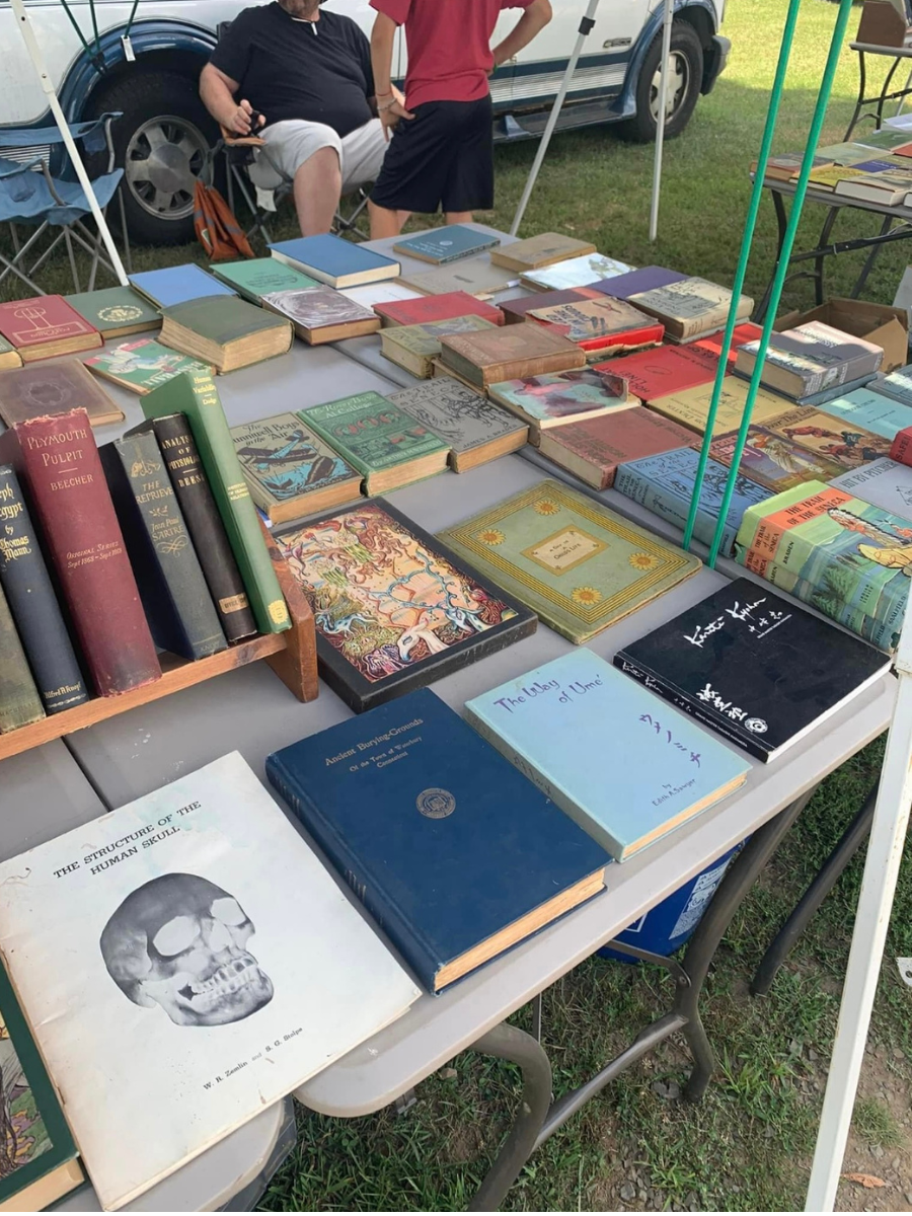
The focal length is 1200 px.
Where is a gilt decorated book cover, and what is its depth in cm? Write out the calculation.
Location: (394, 603)
Edges: (275, 537), (491, 652)
Span in the image = √((491 − 275)² + (652 − 537)²) = 245 px
Real span ≈ 20.6 cm
Distance from the camera = focal length × real span ÷ span in the image = 1200 × 20.6 ÷ 245 = 100.9 cm
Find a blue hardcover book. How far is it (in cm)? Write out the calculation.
Location: (437, 834)
Edges: (303, 740), (553, 919)
Span in the image = √((553 − 303)² + (919 − 740)²) = 307 px
Real span ≈ 20.7 cm
Distance from the camera = focal length × real span ÷ span in the image = 1200 × 20.7 ÷ 307 = 80.9 cm
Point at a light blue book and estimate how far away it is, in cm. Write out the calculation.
Location: (607, 749)
Edges: (485, 693), (716, 801)
Span in the image = √((716 − 485)² + (801 − 693)²) = 255 px
Real span ≈ 18.7 cm
Distance from the camera = focal length × real span ÷ span in the image = 1200 × 18.7 ÷ 255 = 88.0 cm
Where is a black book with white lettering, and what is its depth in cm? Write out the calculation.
Location: (753, 667)
Edges: (616, 655), (877, 679)
Span in the image = √((877 − 616)² + (679 − 655)²) = 262 px
Real span ≈ 21.1 cm
Distance from the camera = focal length × real span ÷ span in the image = 1200 × 21.1 ÷ 262 = 96.6 cm
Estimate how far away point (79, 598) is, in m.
0.828
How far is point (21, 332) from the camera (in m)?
1.373
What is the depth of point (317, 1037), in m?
0.717
